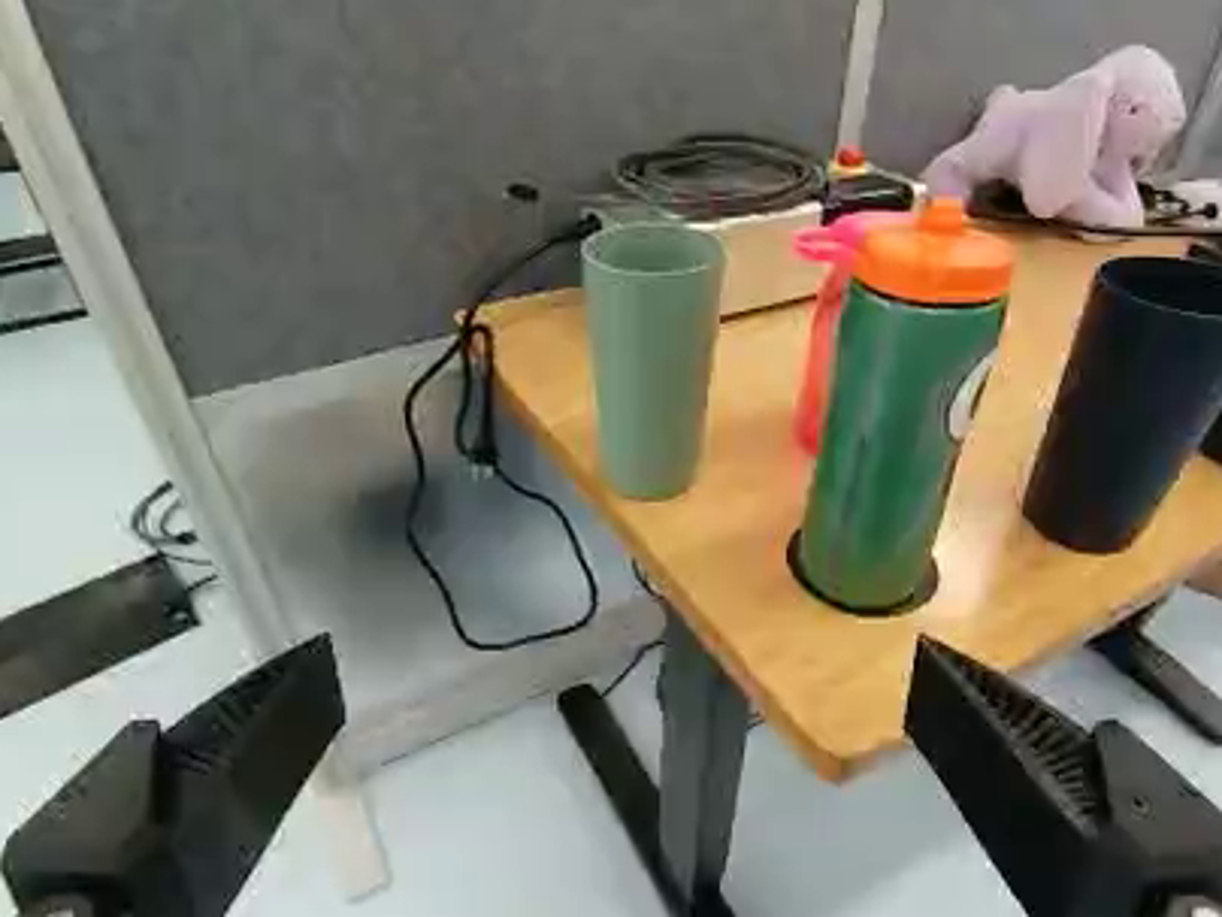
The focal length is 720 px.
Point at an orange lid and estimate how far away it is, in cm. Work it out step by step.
Pixel: (933, 261)
Endpoints: (861, 245), (1012, 255)
Apparent size = sqrt((1012 - 861)^2 + (255 - 245)^2) = 151 px
True size: about 6.3 cm
Distance = focal length * true size / apparent size = 720 * 6.3 / 151 = 30.0 cm
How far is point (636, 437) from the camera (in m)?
0.468
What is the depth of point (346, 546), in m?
0.840
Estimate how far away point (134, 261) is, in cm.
62.2
